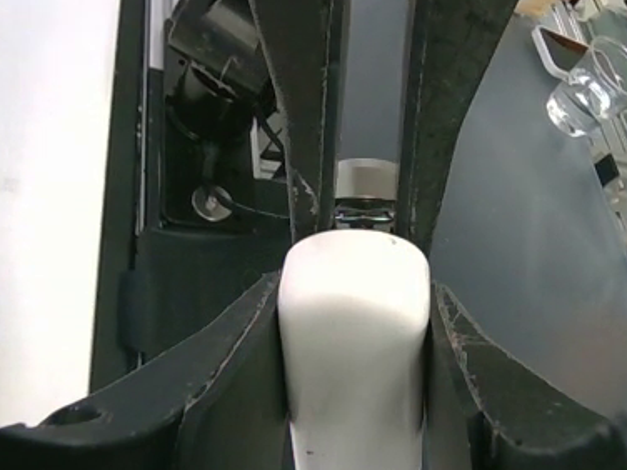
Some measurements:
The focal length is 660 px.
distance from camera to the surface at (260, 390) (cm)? About 8.5cm
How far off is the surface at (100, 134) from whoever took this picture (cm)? About 48.7cm
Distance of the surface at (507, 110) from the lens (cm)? About 71.3cm
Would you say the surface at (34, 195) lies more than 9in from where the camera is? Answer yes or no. Yes
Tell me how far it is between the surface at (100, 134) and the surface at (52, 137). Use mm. About 33mm
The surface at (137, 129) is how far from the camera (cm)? About 50.2cm
